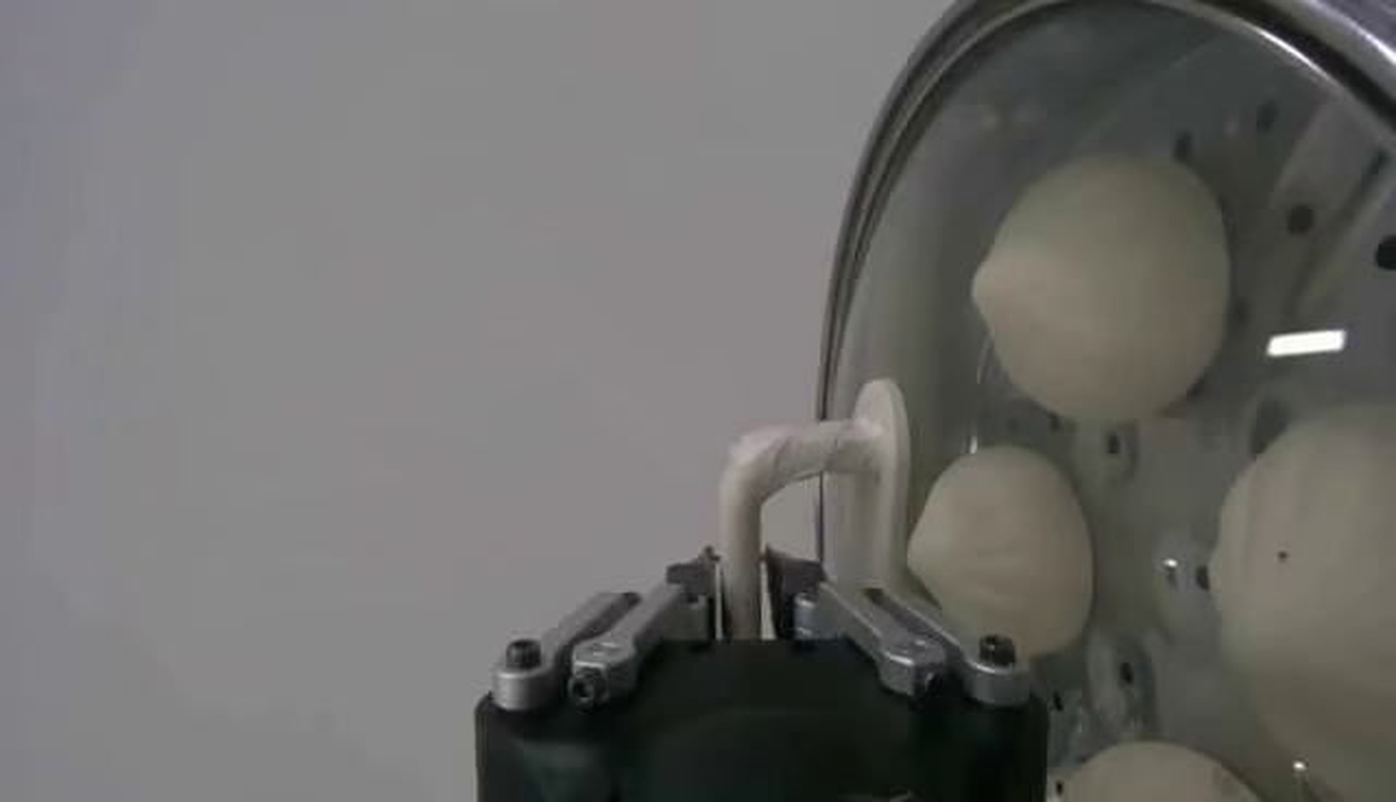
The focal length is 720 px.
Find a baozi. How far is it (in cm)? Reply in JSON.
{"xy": [1106, 284], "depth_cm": 19.8}
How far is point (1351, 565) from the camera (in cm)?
12.0
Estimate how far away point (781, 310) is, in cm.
50.8
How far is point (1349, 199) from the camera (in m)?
0.17
